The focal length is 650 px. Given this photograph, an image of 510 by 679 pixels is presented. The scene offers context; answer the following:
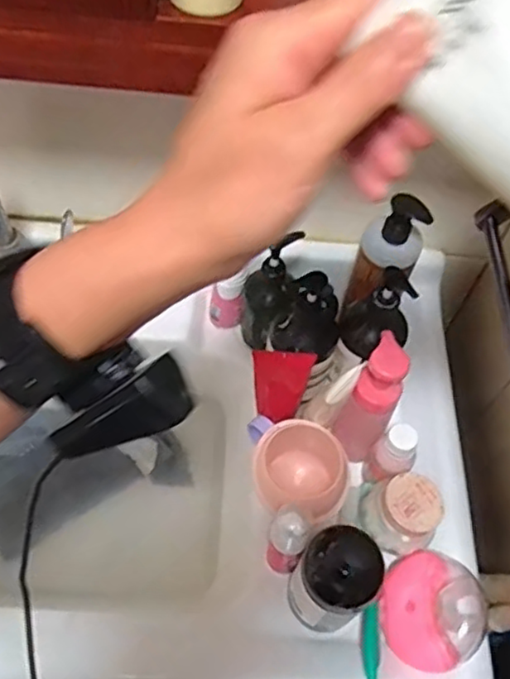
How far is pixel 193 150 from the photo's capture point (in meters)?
0.229

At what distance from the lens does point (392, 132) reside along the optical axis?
0.255 metres

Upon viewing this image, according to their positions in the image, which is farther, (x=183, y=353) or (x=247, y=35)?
(x=183, y=353)

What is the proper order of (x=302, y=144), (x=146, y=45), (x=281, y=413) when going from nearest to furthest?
(x=302, y=144), (x=146, y=45), (x=281, y=413)

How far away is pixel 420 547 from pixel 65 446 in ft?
1.452

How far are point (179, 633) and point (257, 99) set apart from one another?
1.824 feet

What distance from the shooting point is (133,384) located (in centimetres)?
28.8

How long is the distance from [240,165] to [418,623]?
51.7cm

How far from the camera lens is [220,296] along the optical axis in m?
0.753

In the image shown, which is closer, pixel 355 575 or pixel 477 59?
pixel 477 59

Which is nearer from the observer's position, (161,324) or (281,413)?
(281,413)

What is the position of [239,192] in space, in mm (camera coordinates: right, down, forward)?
(-5, -51, 225)

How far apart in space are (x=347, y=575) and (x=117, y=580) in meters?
0.344

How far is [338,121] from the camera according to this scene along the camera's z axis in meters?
0.222

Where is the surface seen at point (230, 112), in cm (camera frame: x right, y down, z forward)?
(-0.8, -7.7, 22.1)

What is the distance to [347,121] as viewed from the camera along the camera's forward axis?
0.224m

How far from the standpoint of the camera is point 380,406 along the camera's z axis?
0.626 metres

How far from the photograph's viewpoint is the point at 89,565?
2.514ft

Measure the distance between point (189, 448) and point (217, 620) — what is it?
0.804 ft

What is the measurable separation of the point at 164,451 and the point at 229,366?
13.4 cm

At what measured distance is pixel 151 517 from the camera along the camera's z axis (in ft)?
2.617

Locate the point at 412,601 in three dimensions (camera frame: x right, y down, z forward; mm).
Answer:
(147, 244, 609)

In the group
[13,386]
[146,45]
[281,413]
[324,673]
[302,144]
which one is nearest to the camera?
[302,144]
